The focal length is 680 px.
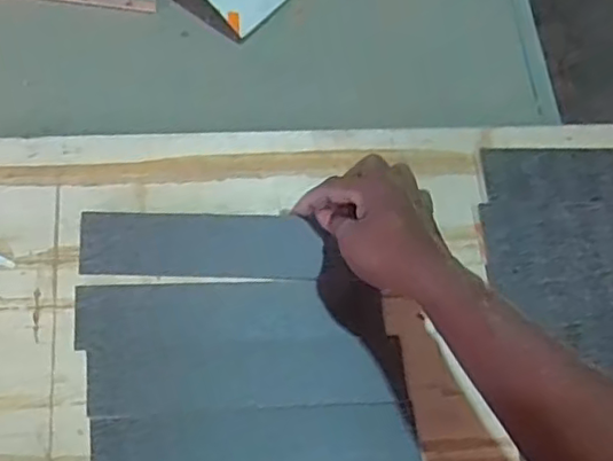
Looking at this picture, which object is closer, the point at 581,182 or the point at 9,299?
the point at 9,299

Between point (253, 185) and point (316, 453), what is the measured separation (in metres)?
0.239

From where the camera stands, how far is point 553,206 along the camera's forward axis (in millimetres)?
659

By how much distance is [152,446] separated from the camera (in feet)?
1.659

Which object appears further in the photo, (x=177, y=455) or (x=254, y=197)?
(x=254, y=197)

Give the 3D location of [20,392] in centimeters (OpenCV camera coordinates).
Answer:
(-22.7, 12.8, 50.8)

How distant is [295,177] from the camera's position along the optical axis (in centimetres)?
62.9

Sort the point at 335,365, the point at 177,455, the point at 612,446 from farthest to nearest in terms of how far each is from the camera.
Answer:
the point at 335,365 → the point at 177,455 → the point at 612,446

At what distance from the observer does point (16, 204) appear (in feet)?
1.893

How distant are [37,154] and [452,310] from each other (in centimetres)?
38.5

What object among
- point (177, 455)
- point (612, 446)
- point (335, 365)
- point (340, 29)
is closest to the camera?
point (612, 446)

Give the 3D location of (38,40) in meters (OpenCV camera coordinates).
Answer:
(-0.266, -0.188, 0.664)

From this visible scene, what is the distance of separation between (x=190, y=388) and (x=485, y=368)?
0.221 m

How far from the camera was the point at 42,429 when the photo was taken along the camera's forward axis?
0.497 meters

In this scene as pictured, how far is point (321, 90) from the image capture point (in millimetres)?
735

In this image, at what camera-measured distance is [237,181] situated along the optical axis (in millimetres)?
618

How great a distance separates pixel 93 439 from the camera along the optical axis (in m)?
0.500

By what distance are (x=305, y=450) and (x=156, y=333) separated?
0.499 feet

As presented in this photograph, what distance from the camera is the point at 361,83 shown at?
0.742m

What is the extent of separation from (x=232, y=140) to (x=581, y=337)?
13.50 inches

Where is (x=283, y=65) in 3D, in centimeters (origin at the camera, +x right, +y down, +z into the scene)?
(-2.7, -16.8, 72.9)

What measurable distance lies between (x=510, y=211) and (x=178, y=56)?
352mm
